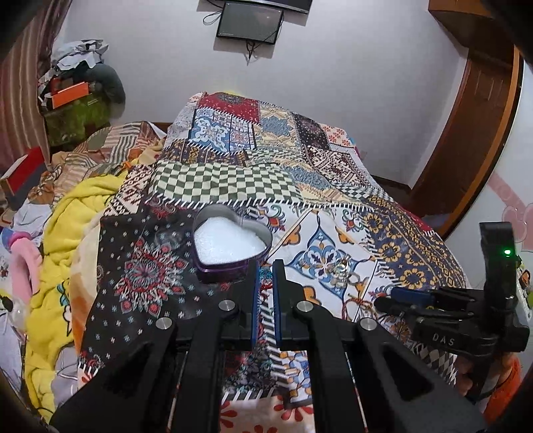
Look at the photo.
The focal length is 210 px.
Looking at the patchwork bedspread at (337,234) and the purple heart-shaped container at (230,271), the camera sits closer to the purple heart-shaped container.
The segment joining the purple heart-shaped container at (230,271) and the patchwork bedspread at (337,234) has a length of 0.183 m.
